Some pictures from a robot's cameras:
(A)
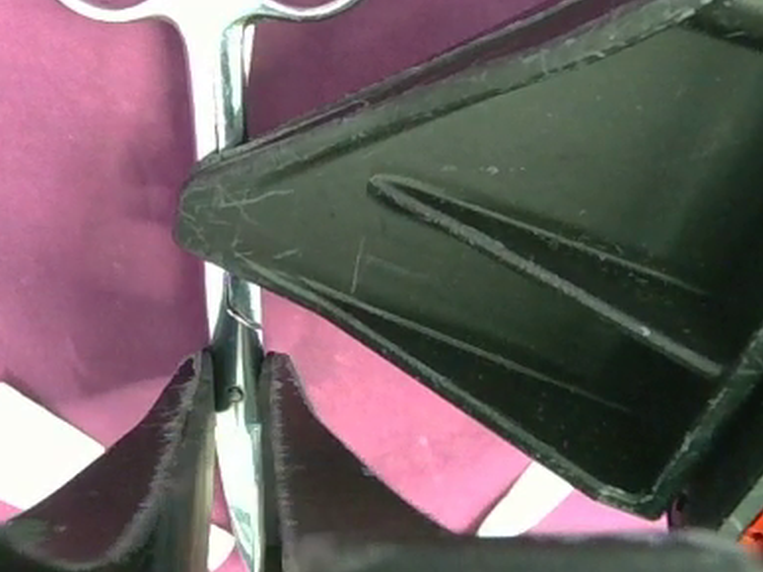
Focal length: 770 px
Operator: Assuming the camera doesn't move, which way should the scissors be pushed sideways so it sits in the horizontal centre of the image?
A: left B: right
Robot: B: right
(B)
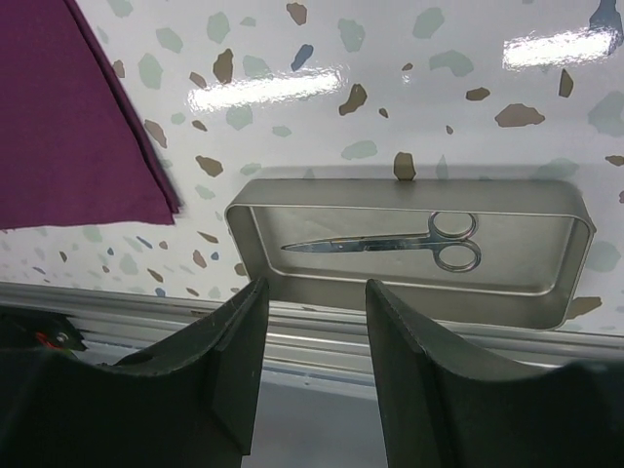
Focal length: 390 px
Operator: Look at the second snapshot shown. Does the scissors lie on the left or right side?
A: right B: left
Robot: A: right
